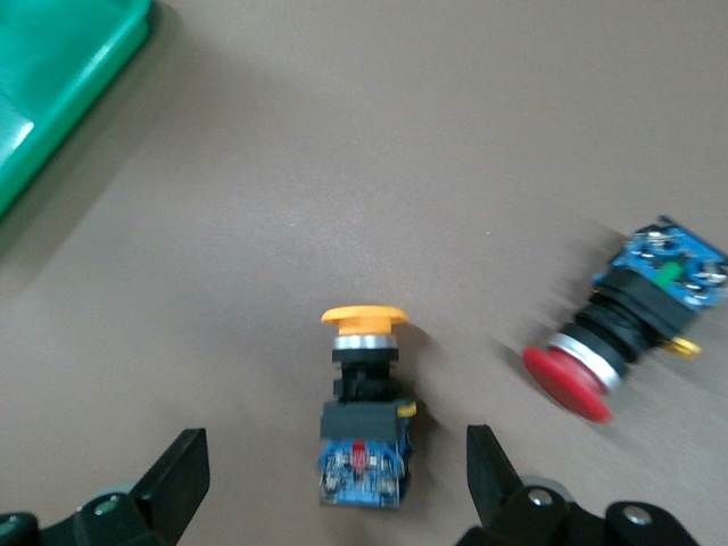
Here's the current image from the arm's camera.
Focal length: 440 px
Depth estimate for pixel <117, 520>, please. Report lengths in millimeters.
99
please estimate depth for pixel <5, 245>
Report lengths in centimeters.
29.0
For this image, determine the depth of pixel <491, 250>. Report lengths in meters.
0.207
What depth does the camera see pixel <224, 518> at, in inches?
8.1
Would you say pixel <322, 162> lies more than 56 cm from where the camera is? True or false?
false
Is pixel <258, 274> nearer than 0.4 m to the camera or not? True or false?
true
